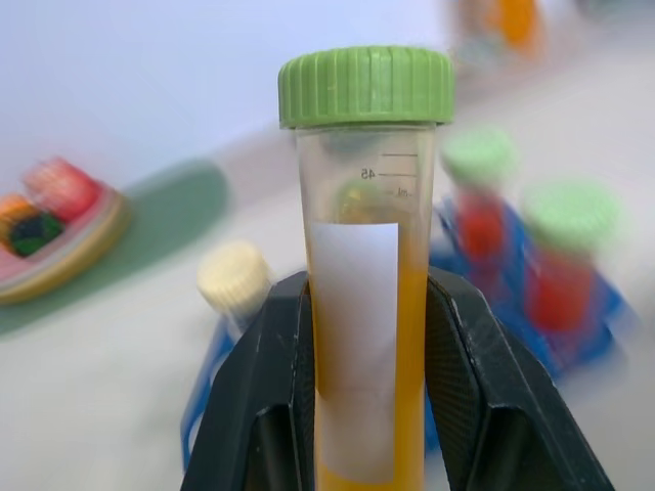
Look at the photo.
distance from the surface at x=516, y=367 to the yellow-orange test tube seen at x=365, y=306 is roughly 27 millimetres
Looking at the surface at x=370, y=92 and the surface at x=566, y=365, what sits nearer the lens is the surface at x=370, y=92.
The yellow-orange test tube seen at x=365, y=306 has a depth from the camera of 77 millimetres.
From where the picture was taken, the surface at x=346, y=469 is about 90 millimetres away.
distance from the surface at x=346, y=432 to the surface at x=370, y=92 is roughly 68 millimetres
